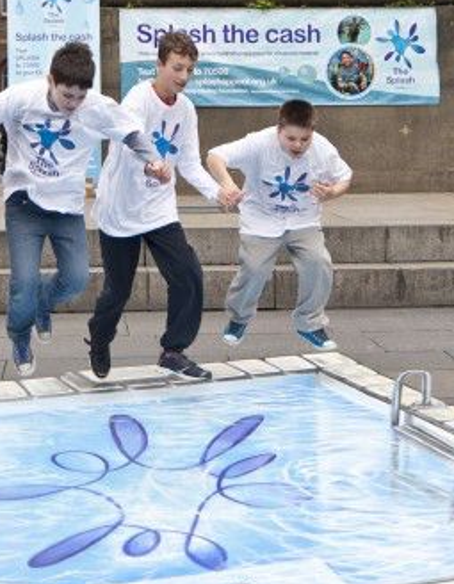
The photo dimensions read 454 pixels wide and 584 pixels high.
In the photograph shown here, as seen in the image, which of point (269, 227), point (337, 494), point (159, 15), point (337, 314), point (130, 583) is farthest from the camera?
point (159, 15)

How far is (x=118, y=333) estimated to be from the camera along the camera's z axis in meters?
10.1

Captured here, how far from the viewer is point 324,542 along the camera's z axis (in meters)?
5.09

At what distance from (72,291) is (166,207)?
770mm

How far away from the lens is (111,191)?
7.89 m

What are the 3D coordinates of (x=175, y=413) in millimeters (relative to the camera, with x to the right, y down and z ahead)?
(-234, 552, 7233)

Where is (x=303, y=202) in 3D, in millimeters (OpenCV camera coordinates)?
(419, -492, 8715)

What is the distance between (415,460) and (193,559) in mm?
1620

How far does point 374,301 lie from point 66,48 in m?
4.16

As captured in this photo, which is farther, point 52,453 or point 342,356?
point 342,356

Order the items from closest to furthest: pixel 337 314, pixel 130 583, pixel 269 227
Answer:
pixel 130 583 → pixel 269 227 → pixel 337 314

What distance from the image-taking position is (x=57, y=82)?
7646 mm

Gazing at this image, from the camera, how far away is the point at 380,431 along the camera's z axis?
268 inches

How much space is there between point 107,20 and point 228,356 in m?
6.04

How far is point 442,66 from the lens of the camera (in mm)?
14546

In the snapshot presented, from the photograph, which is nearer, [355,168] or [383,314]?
[383,314]

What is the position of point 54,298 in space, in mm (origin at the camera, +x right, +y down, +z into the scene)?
(-908, 33, 8396)

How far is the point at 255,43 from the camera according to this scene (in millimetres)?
14445

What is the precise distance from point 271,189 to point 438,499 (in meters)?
3.37

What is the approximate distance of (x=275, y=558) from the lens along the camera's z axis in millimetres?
4896

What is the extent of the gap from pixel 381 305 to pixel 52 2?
469 centimetres

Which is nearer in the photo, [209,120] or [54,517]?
[54,517]

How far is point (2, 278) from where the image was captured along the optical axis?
1100 cm
